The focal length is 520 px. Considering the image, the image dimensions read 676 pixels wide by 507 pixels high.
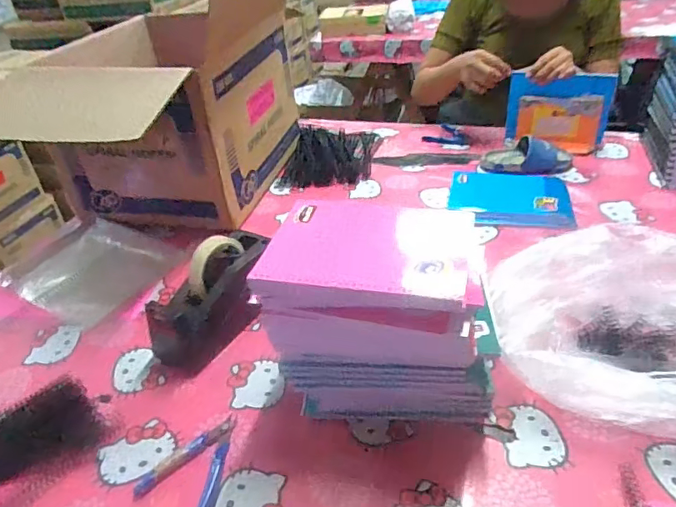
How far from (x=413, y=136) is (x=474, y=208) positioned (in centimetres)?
38.0

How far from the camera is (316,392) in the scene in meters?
0.592

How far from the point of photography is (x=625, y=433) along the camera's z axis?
1.843 feet

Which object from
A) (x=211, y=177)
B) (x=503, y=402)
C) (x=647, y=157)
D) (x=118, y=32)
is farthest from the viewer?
(x=118, y=32)

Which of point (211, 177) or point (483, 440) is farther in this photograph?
point (211, 177)

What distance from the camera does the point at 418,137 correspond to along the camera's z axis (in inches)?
49.46

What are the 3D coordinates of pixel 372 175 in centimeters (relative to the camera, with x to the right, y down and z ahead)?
(7.3, -16.6, 110.5)

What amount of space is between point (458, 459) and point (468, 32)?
108.8 cm

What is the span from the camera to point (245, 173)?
98.9 cm

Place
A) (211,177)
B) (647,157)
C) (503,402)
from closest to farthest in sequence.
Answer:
(503,402), (211,177), (647,157)

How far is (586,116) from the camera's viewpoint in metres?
1.089

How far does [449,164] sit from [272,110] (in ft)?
1.297

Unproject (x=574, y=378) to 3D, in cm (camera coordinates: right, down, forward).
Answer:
(24.9, 13.2, 54.7)

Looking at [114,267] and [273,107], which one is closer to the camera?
[114,267]

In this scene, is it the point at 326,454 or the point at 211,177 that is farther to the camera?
the point at 211,177

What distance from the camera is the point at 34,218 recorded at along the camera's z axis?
220.0 centimetres

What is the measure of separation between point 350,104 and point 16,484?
7.771 ft

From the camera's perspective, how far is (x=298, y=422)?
1.986 ft

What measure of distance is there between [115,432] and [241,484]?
175 millimetres

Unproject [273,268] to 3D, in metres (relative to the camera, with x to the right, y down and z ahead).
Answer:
(-0.063, 0.014, 0.507)

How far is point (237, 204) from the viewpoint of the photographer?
0.951 meters

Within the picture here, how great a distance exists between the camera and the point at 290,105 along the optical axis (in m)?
1.216

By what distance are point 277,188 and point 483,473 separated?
2.348 ft
